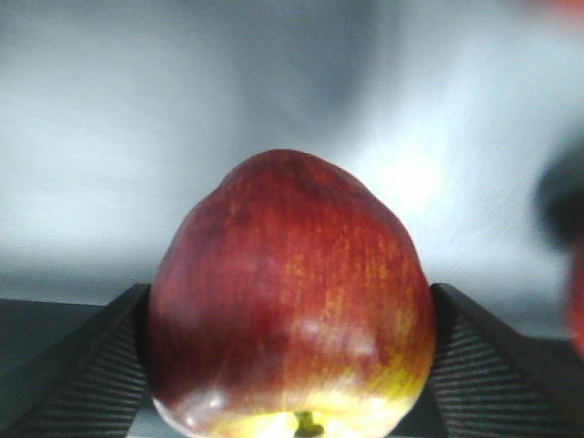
Between point column 347, row 56 and point column 393, row 251, the one lying at greater depth is point column 347, row 56.
Point column 84, row 214 lies at roughly 22.3 cm from the camera.
The camera is separated from point column 316, row 187 by 10.5 cm.
From the viewpoint of this photo, point column 310, row 73 is 17.8 cm away.
Point column 92, row 30 sits 17.0 cm from the camera.
The estimated distance from point column 274, row 274 to point column 84, row 214 is 16.4 cm.
